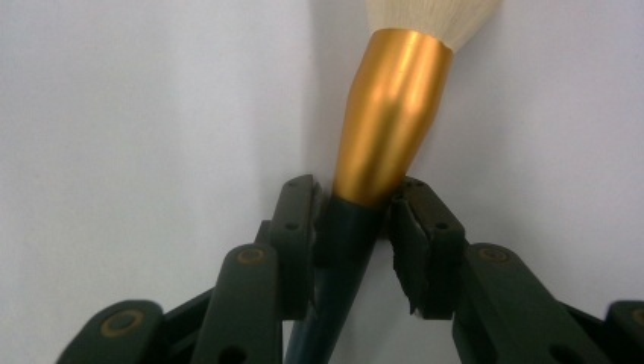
Prompt: Depth-wise, which is further back, pixel (192,178) or pixel (148,329)? Use a full sentence.
Response: Of pixel (192,178) and pixel (148,329), the one sitting further away is pixel (192,178).

Prompt: Can you tell me whether pixel (620,181) or pixel (416,50) is closer to the camera? Use a full sentence.
Response: Of pixel (416,50) and pixel (620,181), the one nearer the lens is pixel (416,50).

Prompt: How far back from the lens is pixel (395,20)? Use a full sentence.
Response: The camera is separated from pixel (395,20) by 79 mm.

Prompt: distance pixel (31,287) and pixel (468,141)
Use a full sentence.
Response: Pixel (31,287) and pixel (468,141) are 152 mm apart.

Prompt: Compute the norm of the vector from pixel (395,20) to pixel (416,50). Use a full sentence.
Response: In the real scene, pixel (395,20) and pixel (416,50) are separated by 10 mm, point to point.

Prompt: Estimate the true distance between pixel (192,178) and pixel (620,181). Use a full sentence.
Response: The vector from pixel (192,178) to pixel (620,181) has a length of 145 mm.

Prompt: distance camera pixel (31,287)
Use a full sentence.
Response: From the viewpoint of this photo, pixel (31,287) is 107 mm away.

Prompt: How far off is pixel (468,141) from whoever took this picture? Use a full sentence.
Response: Pixel (468,141) is at a depth of 110 mm.

